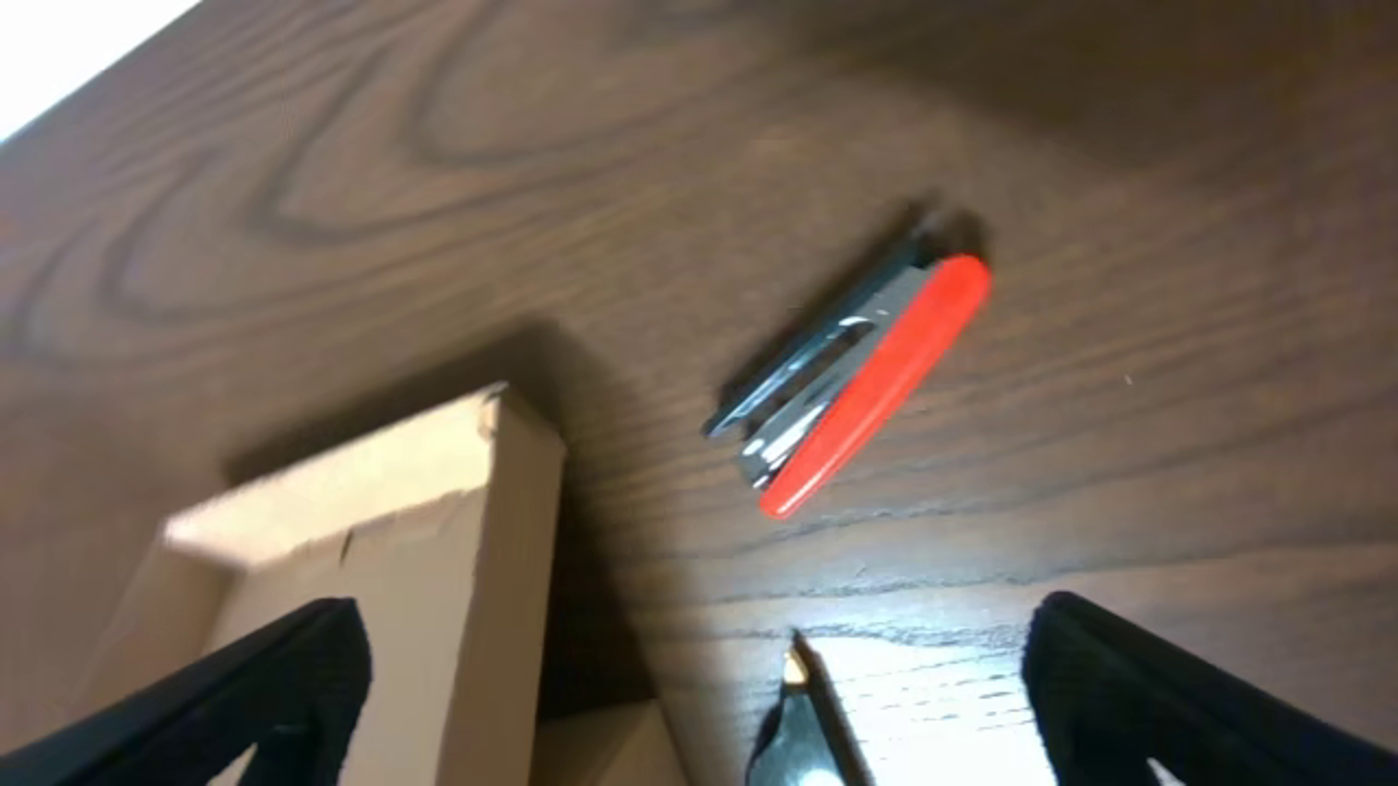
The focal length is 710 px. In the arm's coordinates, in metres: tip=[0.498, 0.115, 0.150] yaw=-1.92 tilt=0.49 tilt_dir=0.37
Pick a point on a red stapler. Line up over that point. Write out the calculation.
Red stapler: pixel (890, 326)
Going straight down, the gripper lands at: (840, 470)
Error right in the picture ≈ 0.014 m
Error up in the picture ≈ 0.046 m
Picture right, in the arm's axes = (cos(yaw), sin(yaw)) = (cos(-1.92), sin(-1.92)) = (-0.342, -0.940)
Picture up, in the arm's axes = (-sin(yaw), cos(yaw)) = (0.940, -0.342)
Move = error right × picture right + error up × picture up = 0.014 × (-0.342, -0.940) + 0.046 × (0.940, -0.342) = (0.038, -0.029) m
Target = tip + move = (0.498, 0.115) + (0.038, -0.029) = (0.536, 0.086) m
Length of the move = √(0.038² + (-0.029)²) = 0.048 m
Lined up before the move (within 0.02 m)? 0.048 ≥ 0.02, so no
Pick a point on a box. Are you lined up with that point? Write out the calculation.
Box: pixel (400, 525)
Going straight down, the gripper lands at: (840, 470)
Error right in the picture ≈ -0.181 m
Error up in the picture ≈ -0.035 m
Picture right, in the arm's axes = (cos(yaw), sin(yaw)) = (cos(-1.92), sin(-1.92)) = (-0.342, -0.940)
Picture up, in the arm's axes = (-sin(yaw), cos(yaw)) = (0.940, -0.342)
Move = error right × picture right + error up × picture up = -0.181 × (-0.342, -0.940) + (-0.035) × (0.940, -0.342) = (0.029, 0.182) m
Target = tip + move = (0.498, 0.115) + (0.029, 0.182) = (0.527, 0.297) m
Length of the move = √(0.029² + 0.182²) = 0.184 m
Lined up (within 0.02 m)? 0.184 ≥ 0.02, so no
